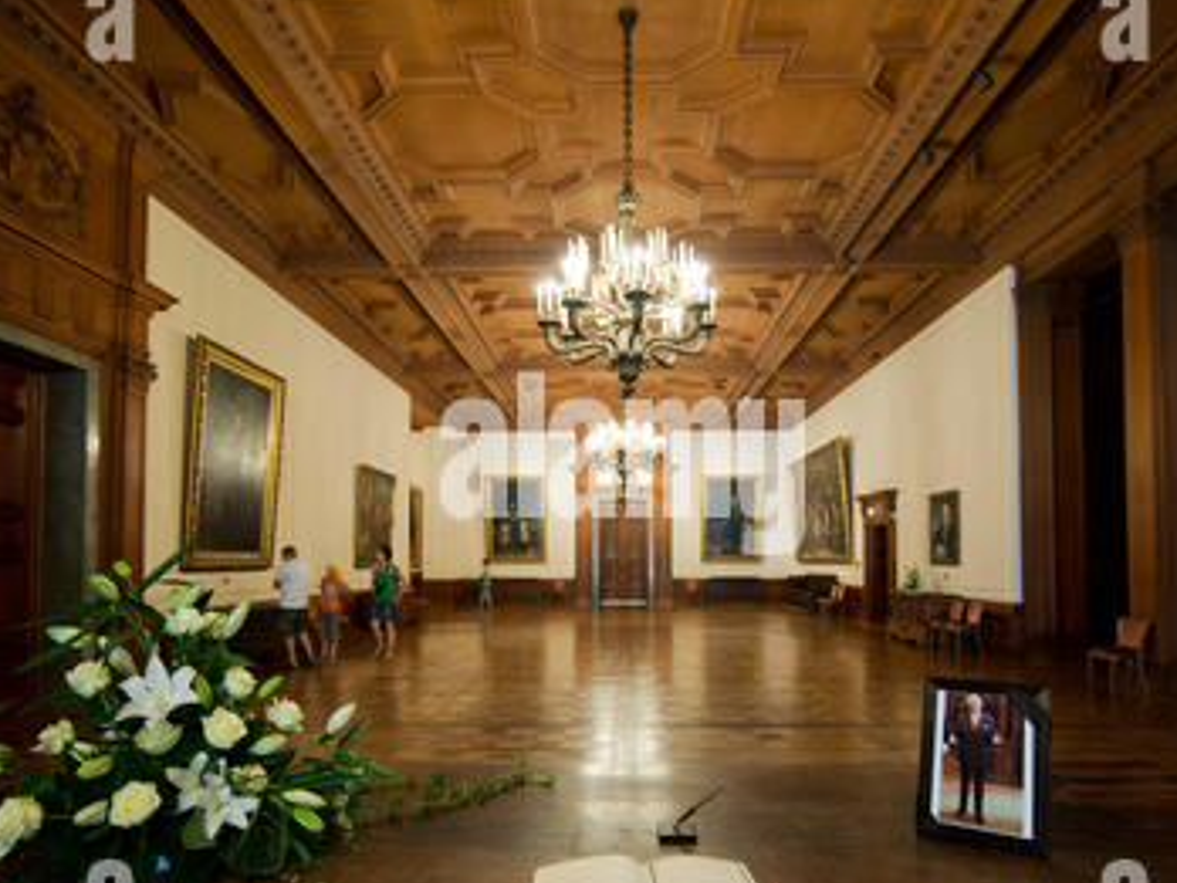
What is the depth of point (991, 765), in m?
1.460
